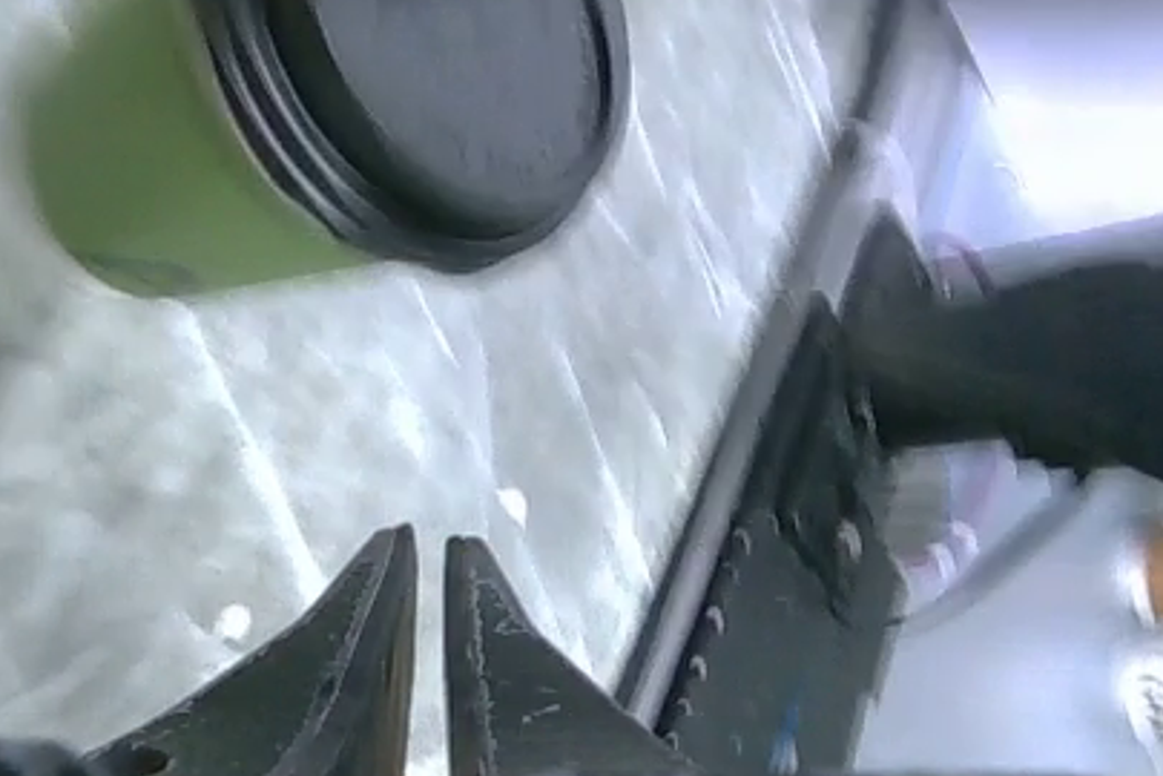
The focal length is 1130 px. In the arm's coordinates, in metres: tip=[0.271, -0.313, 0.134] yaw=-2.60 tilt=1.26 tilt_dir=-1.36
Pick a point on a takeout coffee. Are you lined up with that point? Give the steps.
Takeout coffee: at (337, 44)
Going straight down, the gripper lands at: (14, 602)
Error right in the image ≈ -0.015 m (as if seen from straight overhead; perspective puts the point's pixel right of the landing spot)
Error up in the image ≈ 0.072 m
Image right, in the arm's axes = (cos(yaw), sin(yaw)) = (cos(-2.60), sin(-2.60)) = (-0.857, -0.516)
Image up, in the arm's axes = (-sin(yaw), cos(yaw)) = (0.516, -0.857)
Move = error right × image right + error up × image up = -0.015 × (-0.857, -0.516) + 0.072 × (0.516, -0.857) = (0.050, -0.054) m
New position = tip + move = (0.271, -0.313) + (0.050, -0.054) = (0.321, -0.367) m
Distance to move = √(0.050² + (-0.054)²) = 0.074 m
Lined up (within 0.02 m)? 0.074 ≥ 0.02, so no
